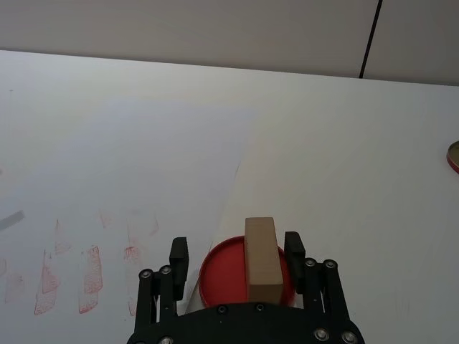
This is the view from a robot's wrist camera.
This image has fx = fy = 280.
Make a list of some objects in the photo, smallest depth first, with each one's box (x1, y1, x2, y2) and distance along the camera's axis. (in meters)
- wooden block: [245, 217, 283, 304], 0.148 m
- red round lid: [199, 236, 295, 307], 0.194 m
- white paper sheet: [0, 100, 254, 344], 0.259 m
- red round lid: [447, 141, 459, 173], 0.269 m

